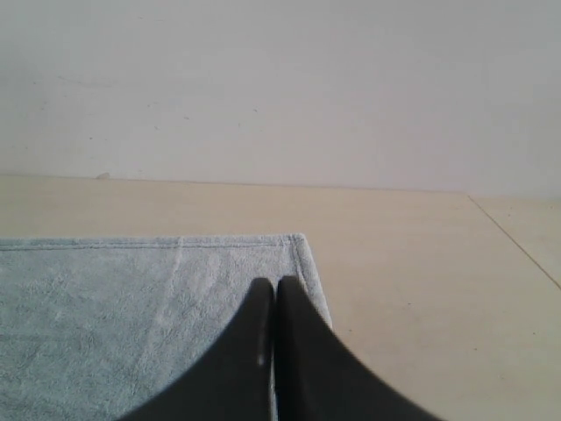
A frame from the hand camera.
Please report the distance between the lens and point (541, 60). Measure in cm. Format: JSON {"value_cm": 61.9}
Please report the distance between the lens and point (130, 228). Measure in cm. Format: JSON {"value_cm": 55.5}
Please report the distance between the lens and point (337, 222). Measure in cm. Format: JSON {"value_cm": 60.7}
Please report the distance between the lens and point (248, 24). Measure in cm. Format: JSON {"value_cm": 58.7}
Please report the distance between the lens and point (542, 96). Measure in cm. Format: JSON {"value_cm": 64.5}
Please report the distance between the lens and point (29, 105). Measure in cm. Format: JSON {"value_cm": 63.1}
